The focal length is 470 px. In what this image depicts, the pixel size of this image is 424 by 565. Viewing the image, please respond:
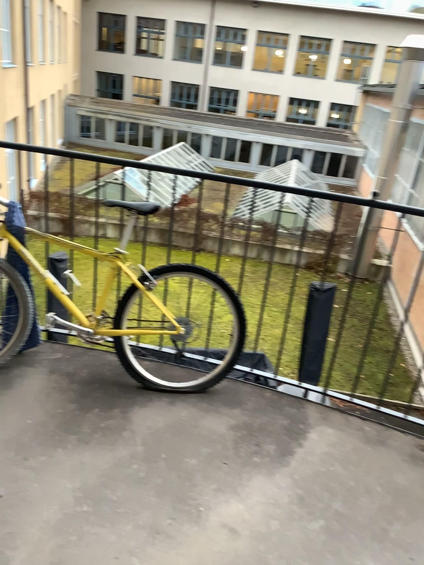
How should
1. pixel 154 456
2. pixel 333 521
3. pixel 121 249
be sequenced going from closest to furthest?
1. pixel 333 521
2. pixel 154 456
3. pixel 121 249

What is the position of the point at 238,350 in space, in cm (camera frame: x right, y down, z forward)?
(14, 37, 233)

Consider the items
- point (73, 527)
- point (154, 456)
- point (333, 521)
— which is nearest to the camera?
point (73, 527)

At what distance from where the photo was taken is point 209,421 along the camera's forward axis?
2.11m

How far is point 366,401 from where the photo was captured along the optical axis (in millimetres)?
2264

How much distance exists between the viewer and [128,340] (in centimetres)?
225

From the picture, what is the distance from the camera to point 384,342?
2162 millimetres

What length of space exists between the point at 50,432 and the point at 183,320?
0.76 m

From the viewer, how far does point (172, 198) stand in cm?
220

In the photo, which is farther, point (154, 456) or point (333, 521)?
point (154, 456)

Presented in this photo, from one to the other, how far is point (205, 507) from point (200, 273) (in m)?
1.01

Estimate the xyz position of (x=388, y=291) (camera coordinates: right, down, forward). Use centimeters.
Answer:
(80, 7, 212)

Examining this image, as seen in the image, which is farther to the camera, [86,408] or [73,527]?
[86,408]

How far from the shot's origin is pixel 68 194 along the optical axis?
2307 mm

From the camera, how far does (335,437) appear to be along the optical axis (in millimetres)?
2096

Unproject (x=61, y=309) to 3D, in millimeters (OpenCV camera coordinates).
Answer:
(-778, 170, 2443)

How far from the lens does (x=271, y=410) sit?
222 cm

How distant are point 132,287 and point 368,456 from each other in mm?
1296

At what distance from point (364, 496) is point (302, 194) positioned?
4.12 feet

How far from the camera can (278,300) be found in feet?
7.49

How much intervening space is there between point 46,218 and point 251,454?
4.79 ft

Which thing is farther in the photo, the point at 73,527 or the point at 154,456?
the point at 154,456

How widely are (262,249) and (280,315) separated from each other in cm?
35
